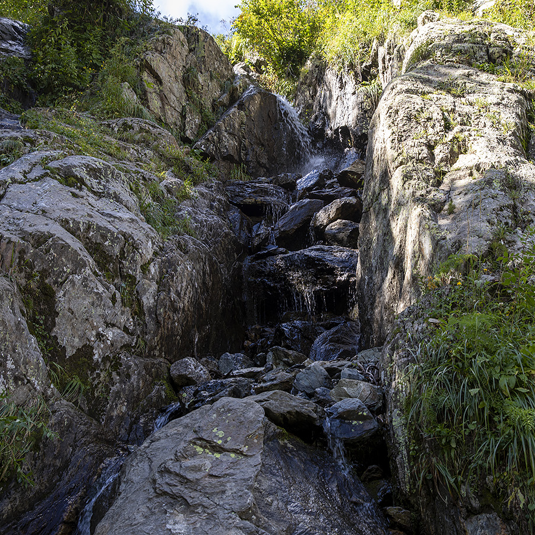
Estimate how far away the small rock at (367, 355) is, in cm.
496.9
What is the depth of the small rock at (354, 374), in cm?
446.9
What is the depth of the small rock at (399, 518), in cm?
289.1
